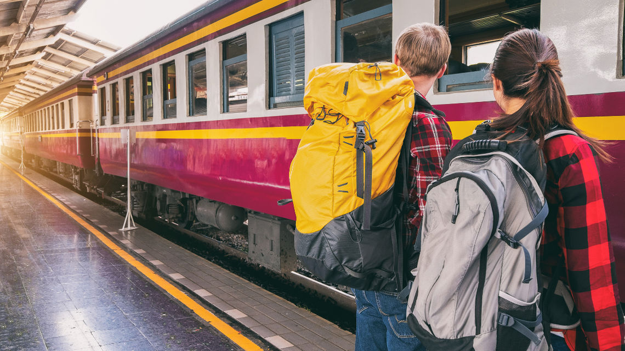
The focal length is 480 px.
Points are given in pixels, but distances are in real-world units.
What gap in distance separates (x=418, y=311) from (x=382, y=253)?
0.34 meters

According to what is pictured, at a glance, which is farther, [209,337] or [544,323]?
[209,337]

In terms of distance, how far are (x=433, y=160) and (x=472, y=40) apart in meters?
3.44

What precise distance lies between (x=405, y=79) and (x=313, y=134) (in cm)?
37

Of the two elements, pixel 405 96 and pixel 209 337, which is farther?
pixel 209 337

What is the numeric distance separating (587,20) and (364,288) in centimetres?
185

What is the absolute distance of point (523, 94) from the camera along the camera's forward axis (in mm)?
1438

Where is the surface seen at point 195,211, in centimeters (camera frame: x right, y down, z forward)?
(-172, 52, 710)

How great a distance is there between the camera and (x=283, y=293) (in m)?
5.34

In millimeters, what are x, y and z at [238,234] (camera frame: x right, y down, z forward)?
(-1248, 994, 8117)

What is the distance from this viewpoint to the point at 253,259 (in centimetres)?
561

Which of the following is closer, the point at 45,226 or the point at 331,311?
the point at 331,311

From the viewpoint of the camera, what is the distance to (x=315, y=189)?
1.67 meters

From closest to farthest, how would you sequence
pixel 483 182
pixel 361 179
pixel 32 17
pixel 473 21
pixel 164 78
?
1. pixel 483 182
2. pixel 361 179
3. pixel 473 21
4. pixel 164 78
5. pixel 32 17

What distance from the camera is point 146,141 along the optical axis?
26.4ft

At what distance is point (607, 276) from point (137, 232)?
7.53m

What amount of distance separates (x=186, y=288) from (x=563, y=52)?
13.3 feet

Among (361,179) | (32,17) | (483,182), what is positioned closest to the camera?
(483,182)

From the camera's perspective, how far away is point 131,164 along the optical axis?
8.89 metres

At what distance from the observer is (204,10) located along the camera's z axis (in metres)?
5.86

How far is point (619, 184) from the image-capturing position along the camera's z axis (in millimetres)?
2320

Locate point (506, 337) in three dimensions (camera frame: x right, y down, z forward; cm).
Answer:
(51, 42, 126)

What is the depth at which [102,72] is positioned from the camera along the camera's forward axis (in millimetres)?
10609
